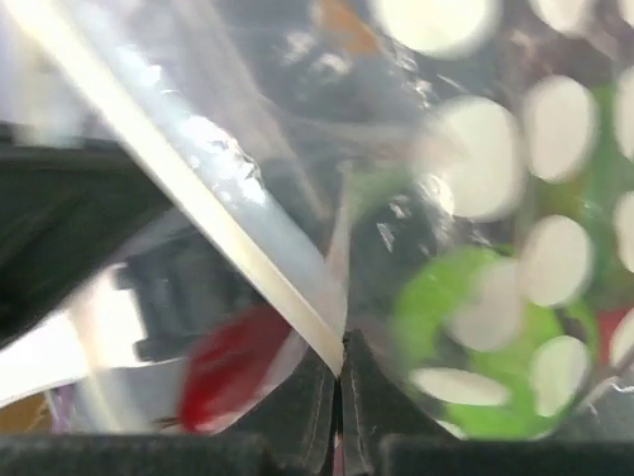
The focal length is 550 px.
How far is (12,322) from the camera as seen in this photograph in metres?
0.177

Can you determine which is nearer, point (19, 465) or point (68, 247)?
point (19, 465)

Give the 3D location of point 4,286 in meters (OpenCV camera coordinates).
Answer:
(-0.098, 0.015, 0.175)

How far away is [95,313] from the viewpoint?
0.342m

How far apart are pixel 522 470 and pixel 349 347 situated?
3.68 inches

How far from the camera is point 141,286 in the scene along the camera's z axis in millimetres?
337

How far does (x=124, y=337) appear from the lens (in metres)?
0.338

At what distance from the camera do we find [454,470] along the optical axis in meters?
0.031

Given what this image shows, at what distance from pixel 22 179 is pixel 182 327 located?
0.582 feet

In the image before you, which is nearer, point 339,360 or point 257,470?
point 257,470

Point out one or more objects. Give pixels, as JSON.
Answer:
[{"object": "zipper strip", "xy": [227, 243]}]

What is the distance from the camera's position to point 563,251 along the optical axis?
7.37 inches

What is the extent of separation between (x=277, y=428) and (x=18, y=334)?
13.2 cm

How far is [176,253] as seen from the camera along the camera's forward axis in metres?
0.334

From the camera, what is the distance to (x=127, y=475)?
3.2 centimetres

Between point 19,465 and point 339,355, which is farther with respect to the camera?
point 339,355

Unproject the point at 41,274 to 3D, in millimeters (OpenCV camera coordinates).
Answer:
(-89, 12, 180)

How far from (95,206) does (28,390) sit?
0.237 metres
